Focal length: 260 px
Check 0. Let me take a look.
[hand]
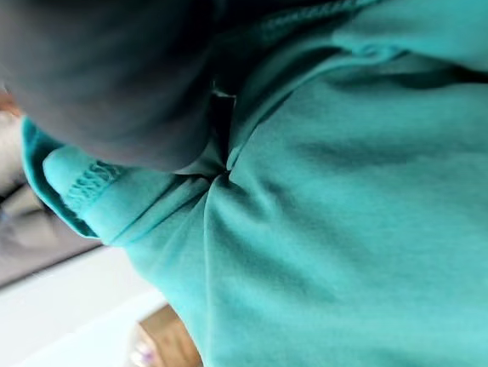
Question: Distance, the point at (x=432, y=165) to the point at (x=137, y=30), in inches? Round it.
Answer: 4

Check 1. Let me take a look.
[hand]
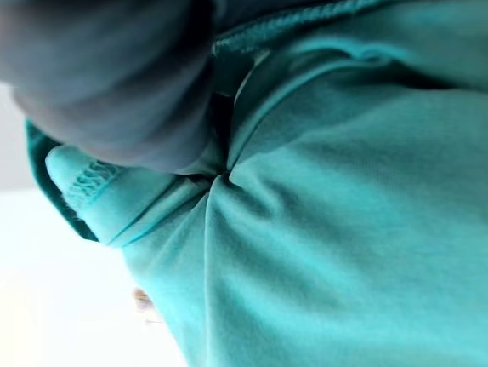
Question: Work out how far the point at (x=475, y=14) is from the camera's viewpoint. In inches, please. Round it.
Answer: 4

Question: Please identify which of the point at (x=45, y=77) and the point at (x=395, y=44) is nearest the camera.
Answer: point at (x=45, y=77)

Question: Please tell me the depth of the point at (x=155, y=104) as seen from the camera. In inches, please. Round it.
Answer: 3

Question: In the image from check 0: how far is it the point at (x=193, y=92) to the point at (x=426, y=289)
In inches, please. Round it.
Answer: 4

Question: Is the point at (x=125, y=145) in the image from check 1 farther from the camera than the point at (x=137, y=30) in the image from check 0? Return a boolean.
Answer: true

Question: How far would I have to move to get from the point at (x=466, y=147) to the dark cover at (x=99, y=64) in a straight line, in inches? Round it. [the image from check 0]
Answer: 4

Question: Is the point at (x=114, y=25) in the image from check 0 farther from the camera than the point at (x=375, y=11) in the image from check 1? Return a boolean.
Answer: false

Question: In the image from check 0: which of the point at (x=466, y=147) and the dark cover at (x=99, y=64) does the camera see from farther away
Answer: point at (x=466, y=147)

